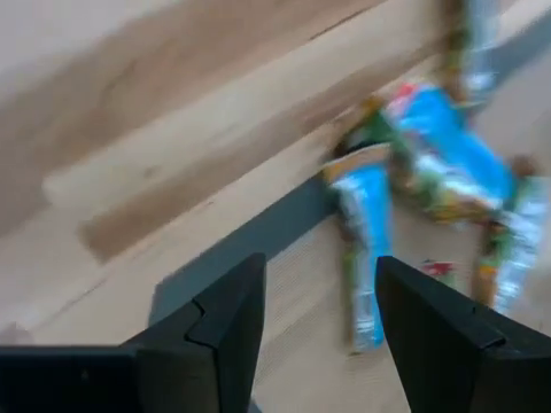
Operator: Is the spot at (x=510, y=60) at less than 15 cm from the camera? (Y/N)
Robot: N
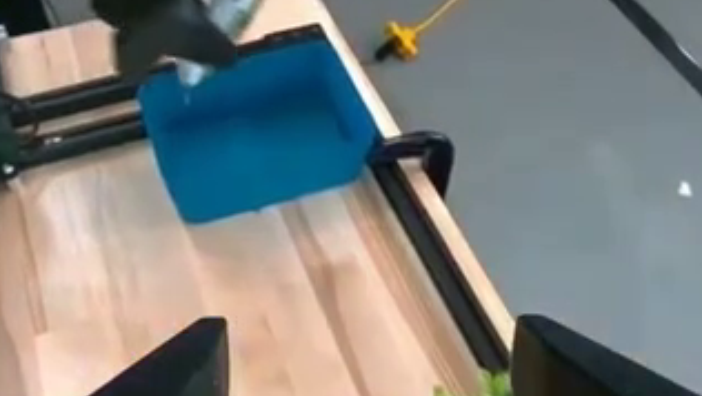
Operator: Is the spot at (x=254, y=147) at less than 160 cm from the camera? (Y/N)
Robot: Y
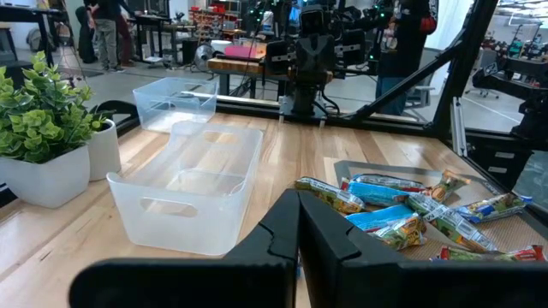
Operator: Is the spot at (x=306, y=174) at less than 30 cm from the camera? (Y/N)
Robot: N
